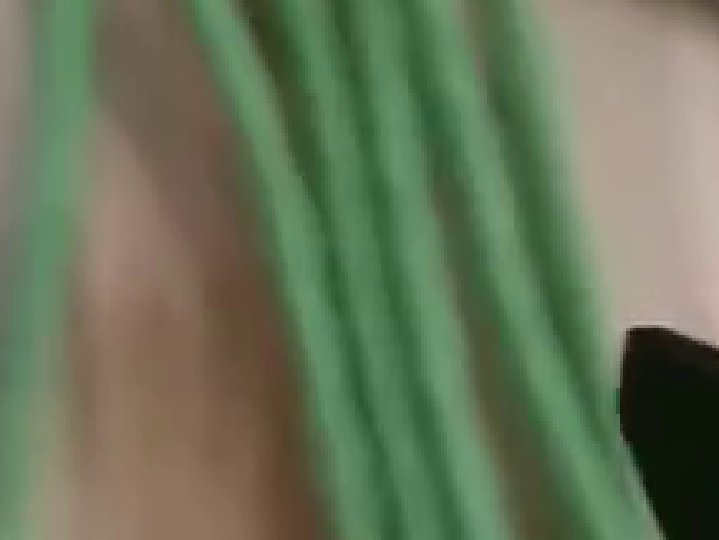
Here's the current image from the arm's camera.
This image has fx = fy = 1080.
In this photo, does point column 193, row 369 lie less than 30 centimetres from the point the shot was taken from? (yes/no)
=> Yes.
If I'm looking through this camera, how far away is point column 177, row 448? In centimeters, please. Round it. Say it as you would aloud.
=> Thirteen centimetres.
How far into the scene is point column 11, row 395, counting from the camera? In centimeters, please. Round it. Say it as you would aloud.
=> Thirteen centimetres.
Find out if point column 167, row 289 is farther than 7 centimetres from the camera
(yes/no)
=> Yes.
Work out how far point column 442, row 452 is from the camera's viewpoint. In centimeters, please. Round it. Say it as you would aloud.
=> Fourteen centimetres.
Let me know the depth of point column 581, row 117. In centimeters, please. Round it. Say it as you would aloud.
=> Fifteen centimetres.
